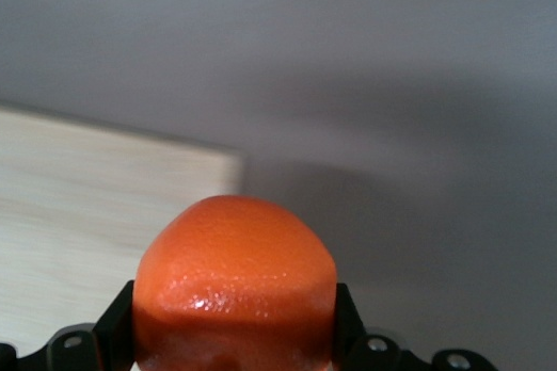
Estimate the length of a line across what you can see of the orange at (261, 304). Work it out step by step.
Real span ≈ 6.4 cm
Edge pixels: (133, 296), (333, 309)
Span in pixels = sqrt((333 - 133)^2 + (309 - 296)^2) = 200 px
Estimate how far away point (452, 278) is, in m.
0.263
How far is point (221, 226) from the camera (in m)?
0.132
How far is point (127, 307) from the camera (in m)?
0.134
